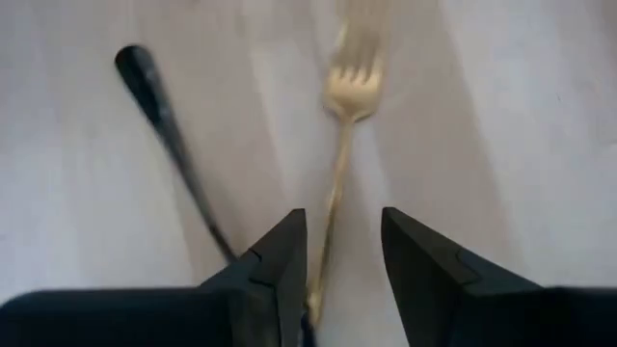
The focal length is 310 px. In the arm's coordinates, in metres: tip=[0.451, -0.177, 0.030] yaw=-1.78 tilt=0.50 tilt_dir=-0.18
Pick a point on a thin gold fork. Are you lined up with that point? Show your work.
Thin gold fork: at (339, 165)
Spot straight below the gripper: (335, 225)
Offset right in the image ≈ 0.002 m
Offset up in the image ≈ 0.025 m
Image right, in the arm's axes = (cos(yaw), sin(yaw)) = (cos(-1.78), sin(-1.78)) = (-0.208, -0.978)
Image up, in the arm's axes = (-sin(yaw), cos(yaw)) = (0.978, -0.208)
Move = offset right × image right + offset up × image up = 0.002 × (-0.208, -0.978) + 0.025 × (0.978, -0.208) = (0.024, -0.007) m
New position = tip + move = (0.451, -0.177) + (0.024, -0.007) = (0.475, -0.184) m
Distance to move = √(0.024² + (-0.007)²) = 0.025 m
Lined up (within 0.02 m)? 0.025 ≥ 0.02, so no
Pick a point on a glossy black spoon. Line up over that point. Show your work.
Glossy black spoon: at (170, 145)
Spot straight below the gripper: (335, 225)
Offset right in the image ≈ -0.072 m
Offset up in the image ≈ 0.034 m
Image right, in the arm's axes = (cos(yaw), sin(yaw)) = (cos(-1.78), sin(-1.78)) = (-0.208, -0.978)
Image up, in the arm's axes = (-sin(yaw), cos(yaw)) = (0.978, -0.208)
Move = offset right × image right + offset up × image up = -0.072 × (-0.208, -0.978) + 0.034 × (0.978, -0.208) = (0.048, 0.063) m
New position = tip + move = (0.451, -0.177) + (0.048, 0.063) = (0.499, -0.114) m
Distance to move = √(0.048² + 0.063²) = 0.079 m
Lined up to begin with (within 0.02 m)? 0.079 ≥ 0.02, so no
